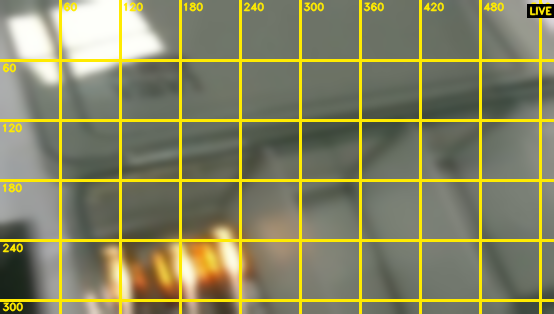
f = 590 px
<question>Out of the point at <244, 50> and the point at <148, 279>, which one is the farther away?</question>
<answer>The point at <244, 50>.</answer>
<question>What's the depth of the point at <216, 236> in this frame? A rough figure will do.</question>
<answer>167 millimetres.</answer>
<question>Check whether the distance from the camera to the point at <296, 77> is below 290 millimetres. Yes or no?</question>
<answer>Yes.</answer>
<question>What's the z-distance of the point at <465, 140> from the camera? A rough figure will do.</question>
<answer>221 millimetres.</answer>
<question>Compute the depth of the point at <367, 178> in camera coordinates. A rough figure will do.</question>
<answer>196 millimetres.</answer>
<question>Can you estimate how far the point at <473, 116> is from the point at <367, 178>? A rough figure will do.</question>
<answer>40 millimetres.</answer>
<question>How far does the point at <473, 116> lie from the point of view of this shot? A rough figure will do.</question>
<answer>196 millimetres.</answer>
